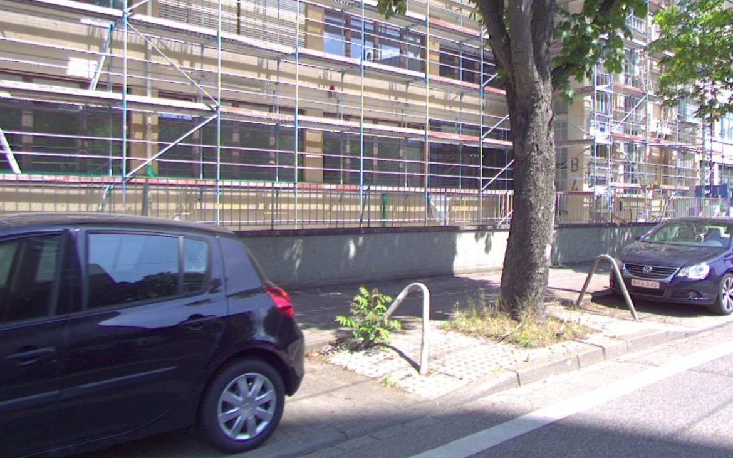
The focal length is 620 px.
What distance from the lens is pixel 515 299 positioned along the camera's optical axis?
7.35 m

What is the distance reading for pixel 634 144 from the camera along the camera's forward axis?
27578mm

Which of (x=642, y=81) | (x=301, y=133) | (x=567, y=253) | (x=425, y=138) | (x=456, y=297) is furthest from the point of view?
(x=642, y=81)

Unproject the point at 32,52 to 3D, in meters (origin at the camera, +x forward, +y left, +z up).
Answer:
(15.45, 8.34, 4.24)

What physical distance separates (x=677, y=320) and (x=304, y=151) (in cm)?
1441

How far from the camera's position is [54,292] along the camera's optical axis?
3.34 meters

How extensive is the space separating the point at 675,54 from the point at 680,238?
5.96 metres

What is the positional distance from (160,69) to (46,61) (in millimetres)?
2959

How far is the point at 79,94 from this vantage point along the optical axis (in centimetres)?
1482

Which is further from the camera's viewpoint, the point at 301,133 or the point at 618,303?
the point at 301,133

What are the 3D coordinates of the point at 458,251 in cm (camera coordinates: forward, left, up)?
(1245, -184, -42)

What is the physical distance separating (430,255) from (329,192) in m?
10.0

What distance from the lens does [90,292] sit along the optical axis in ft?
11.5

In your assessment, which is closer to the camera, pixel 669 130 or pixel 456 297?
pixel 456 297

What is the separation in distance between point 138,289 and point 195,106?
13.9 m

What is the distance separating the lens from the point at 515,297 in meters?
7.33

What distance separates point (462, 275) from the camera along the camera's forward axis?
12.3 metres

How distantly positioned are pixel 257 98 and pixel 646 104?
1980 centimetres

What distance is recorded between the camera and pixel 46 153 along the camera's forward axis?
71.5ft

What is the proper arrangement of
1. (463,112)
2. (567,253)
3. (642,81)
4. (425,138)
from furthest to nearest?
(642,81)
(463,112)
(425,138)
(567,253)

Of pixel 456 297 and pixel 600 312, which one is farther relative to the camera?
pixel 456 297

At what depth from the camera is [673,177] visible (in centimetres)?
3160

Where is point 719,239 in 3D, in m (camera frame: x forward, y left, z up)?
(11.70, -6.65, -0.19)
